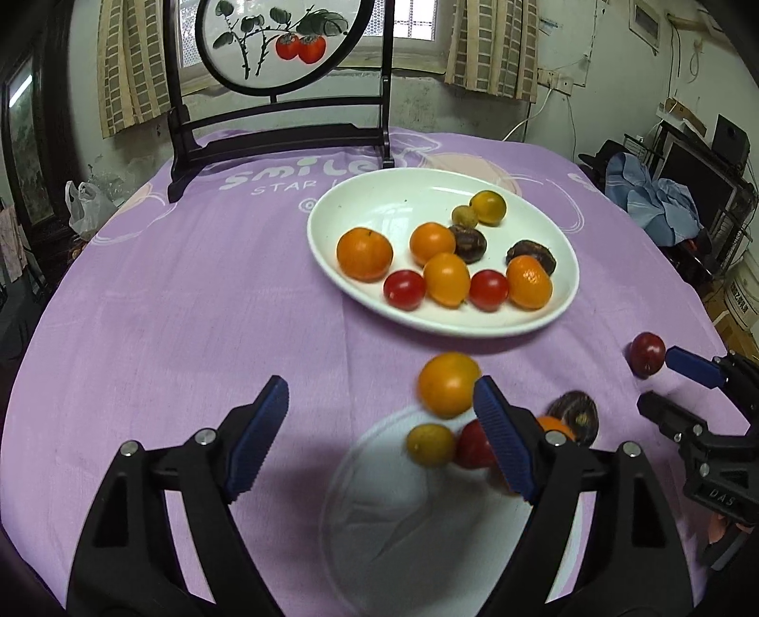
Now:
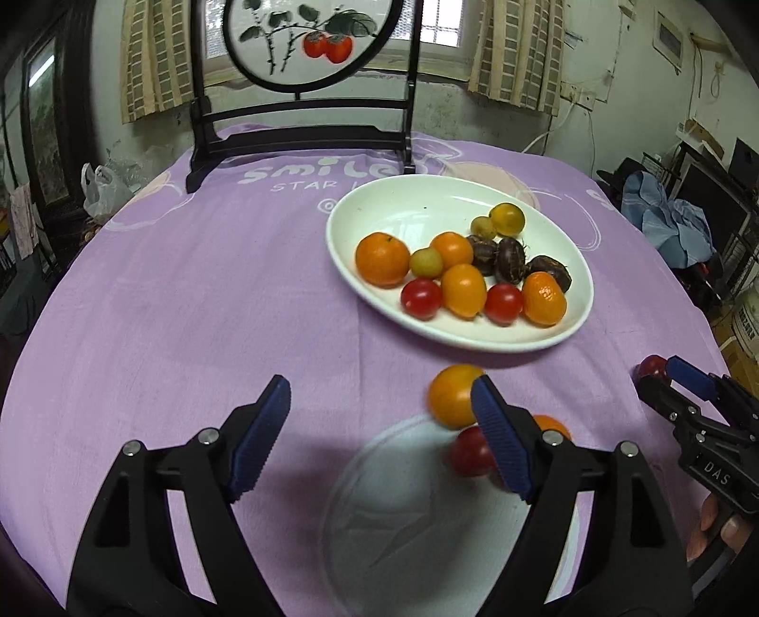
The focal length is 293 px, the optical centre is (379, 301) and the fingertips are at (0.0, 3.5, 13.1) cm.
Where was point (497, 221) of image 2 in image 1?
[478, 209]
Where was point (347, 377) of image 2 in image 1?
[336, 372]
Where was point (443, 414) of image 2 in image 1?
[434, 403]
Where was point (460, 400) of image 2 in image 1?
[450, 388]
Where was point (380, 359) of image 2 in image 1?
[367, 352]
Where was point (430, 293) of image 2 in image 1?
[413, 283]
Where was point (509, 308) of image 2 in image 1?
[494, 293]
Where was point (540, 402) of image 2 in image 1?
[531, 386]
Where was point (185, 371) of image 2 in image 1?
[177, 378]
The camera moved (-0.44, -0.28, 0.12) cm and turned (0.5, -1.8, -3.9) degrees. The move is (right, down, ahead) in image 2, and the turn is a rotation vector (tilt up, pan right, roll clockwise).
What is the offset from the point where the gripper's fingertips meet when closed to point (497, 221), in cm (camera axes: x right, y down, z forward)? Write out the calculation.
In image 1: (478, 209)
Lens distortion: small
With the camera's turn undone = (478, 209) rotated by (-0.5, 1.8, 3.9) degrees = (494, 218)
Parallax in x = 494 - 497 = -3 px, too small to triangulate
Depth ≈ 29.1 cm
Right of the camera ≈ 12.8 cm
Down from the camera ≈ -8.6 cm
Offset = (right, down, depth) - fingertips = (12.8, -8.6, 29.1) - (0.0, 3.5, 13.1) = (12.8, -12.1, 16.0) cm
Between the fingers? no
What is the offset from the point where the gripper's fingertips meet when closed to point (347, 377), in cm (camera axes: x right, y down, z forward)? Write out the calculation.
In image 1: (336, 372)
Lens distortion: small
With the camera's turn undone = (336, 372) rotated by (-0.5, 1.8, 3.9) degrees = (340, 372)
Parallax in x = 340 - 347 = -7 px, too small to triangulate
Depth ≈ 18.3 cm
Right of the camera = (x - centre x) × depth / focal length = (347 - 379) × 18.3 / 293 = -2.0 cm
Down from the camera = (y - centre y) × depth / focal length = (377 - 301) × 18.3 / 293 = 4.7 cm
Offset = (right, down, depth) - fingertips = (-2.0, 4.7, 18.3) - (0.0, 3.5, 13.1) = (-2.0, 1.2, 5.2) cm
Between the fingers? no
